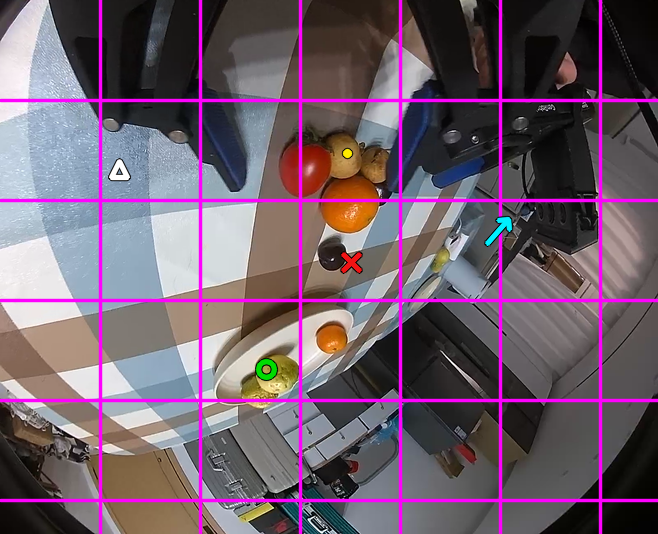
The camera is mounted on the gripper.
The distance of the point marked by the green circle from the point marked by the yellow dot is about 0.245 metres.
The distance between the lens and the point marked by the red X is 0.276 metres.
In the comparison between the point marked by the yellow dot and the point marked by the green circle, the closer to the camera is the point marked by the yellow dot.
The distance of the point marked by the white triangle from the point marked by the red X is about 0.235 metres.
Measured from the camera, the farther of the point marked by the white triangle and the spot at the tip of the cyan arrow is the spot at the tip of the cyan arrow.
